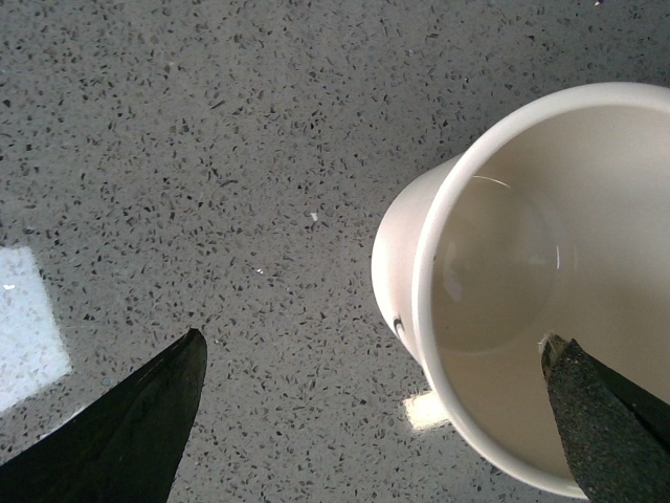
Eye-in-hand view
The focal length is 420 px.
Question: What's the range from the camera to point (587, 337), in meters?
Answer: 0.152 meters

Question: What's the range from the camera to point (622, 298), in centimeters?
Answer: 14.4 centimeters

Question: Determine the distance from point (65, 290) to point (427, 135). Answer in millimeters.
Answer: 158 millimeters

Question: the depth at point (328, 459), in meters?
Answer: 0.176 meters

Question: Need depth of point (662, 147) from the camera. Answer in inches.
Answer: 4.0 inches

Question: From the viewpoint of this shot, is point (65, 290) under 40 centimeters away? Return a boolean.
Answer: True

